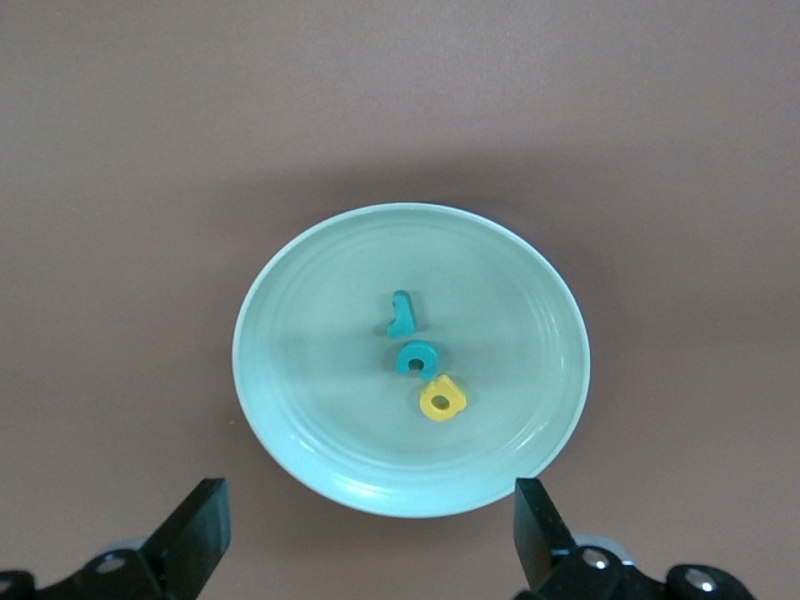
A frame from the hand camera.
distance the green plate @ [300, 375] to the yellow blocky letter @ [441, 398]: 8.7 centimetres
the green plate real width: 19.4 centimetres
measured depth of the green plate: 29.3 centimetres
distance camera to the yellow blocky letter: 29.7 centimetres
